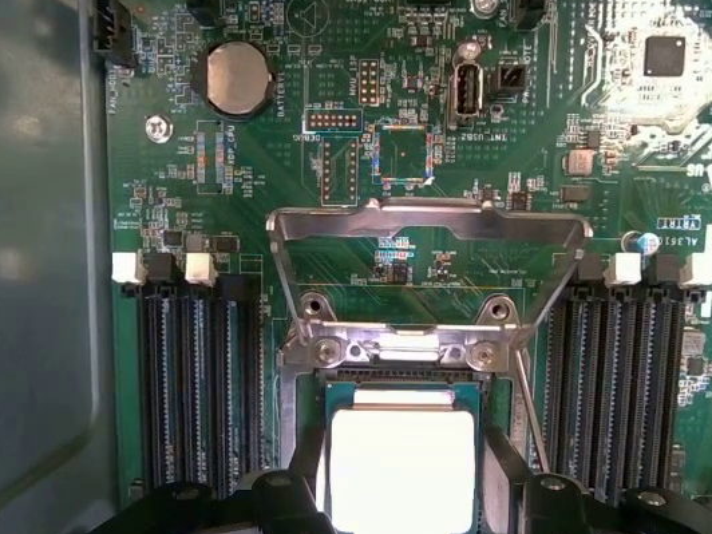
If I'm looking through this camera, how far away is the thin metal locking lever @ <533, 420>, in mm? Leave out the unit. -> 143
Kindly provide the distance between the thin metal locking lever @ <533, 420> and the spot at pixel <390, 76>. [mm] Leave out the unit. -> 105
Now find how far the spot at pixel <679, 150> is from the spot at pixel <596, 408>. [mm] Leave out the unit. -> 79
Compute the depth of the spot at pixel <596, 408> in camera coordinates. [mm] Leave out the unit. -> 156
How far does the spot at pixel <214, 240> lie from the point of view of this shot, in mm? Leave out the unit. -> 159
The spot at pixel <679, 150>: more than 270 millimeters from the lens or not? -> no
Depth estimate for the spot at pixel <295, 434>, please. [mm] Leave out the unit. -> 160
Looking at this photo, what's the depth of the spot at pixel <656, 110>, in mm? Leave out the unit. -> 152
